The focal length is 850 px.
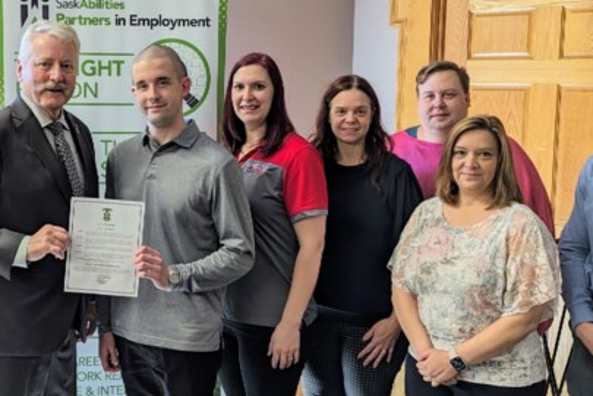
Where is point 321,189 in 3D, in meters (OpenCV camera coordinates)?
(0.07, -0.03, 2.68)

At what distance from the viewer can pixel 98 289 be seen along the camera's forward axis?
237cm

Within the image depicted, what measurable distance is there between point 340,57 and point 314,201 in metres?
1.86

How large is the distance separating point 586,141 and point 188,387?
219cm

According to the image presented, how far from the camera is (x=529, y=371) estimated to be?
101 inches

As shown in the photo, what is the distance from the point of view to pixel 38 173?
235cm

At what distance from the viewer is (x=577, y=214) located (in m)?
2.95

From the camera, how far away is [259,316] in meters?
2.73

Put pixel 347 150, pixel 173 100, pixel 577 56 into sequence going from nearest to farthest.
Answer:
pixel 173 100, pixel 347 150, pixel 577 56

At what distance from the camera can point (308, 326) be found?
2882 mm

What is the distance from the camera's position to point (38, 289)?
2365mm

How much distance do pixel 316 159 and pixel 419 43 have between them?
169 centimetres

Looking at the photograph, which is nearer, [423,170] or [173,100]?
[173,100]

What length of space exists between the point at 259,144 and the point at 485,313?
0.84 m

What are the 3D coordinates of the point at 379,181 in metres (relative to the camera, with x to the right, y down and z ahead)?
(0.26, -0.06, 2.83)

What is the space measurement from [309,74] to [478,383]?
2002 millimetres

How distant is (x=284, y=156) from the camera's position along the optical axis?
2.69m

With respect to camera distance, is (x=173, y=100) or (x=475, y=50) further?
(x=475, y=50)

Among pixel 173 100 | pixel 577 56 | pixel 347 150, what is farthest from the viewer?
pixel 577 56

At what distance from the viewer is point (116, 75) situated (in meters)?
3.05

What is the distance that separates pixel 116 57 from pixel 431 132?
116cm

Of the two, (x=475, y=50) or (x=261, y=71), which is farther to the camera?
(x=475, y=50)

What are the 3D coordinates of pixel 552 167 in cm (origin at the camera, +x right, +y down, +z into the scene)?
(110, -14, 394)
